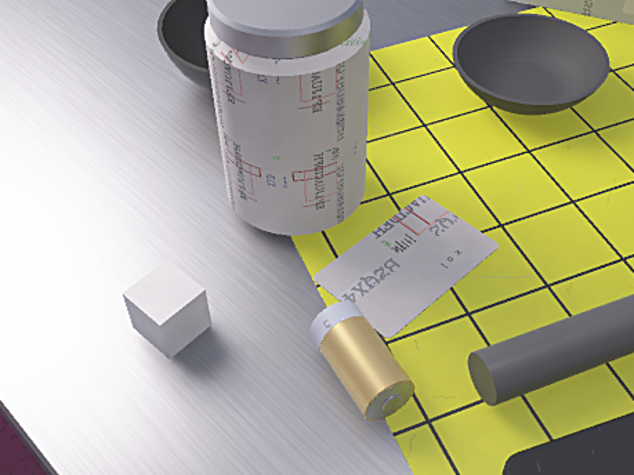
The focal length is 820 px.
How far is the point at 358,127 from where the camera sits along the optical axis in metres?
0.40

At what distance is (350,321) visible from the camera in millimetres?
370

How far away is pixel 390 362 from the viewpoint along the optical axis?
1.169 feet

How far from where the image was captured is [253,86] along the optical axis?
363 millimetres

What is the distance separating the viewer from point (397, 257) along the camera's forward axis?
42.7 centimetres

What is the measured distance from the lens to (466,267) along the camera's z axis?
0.42 meters

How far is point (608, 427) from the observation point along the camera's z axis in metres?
0.35

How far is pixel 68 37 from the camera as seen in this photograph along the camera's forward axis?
0.57 meters

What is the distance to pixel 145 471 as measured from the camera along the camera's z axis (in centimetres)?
35.1
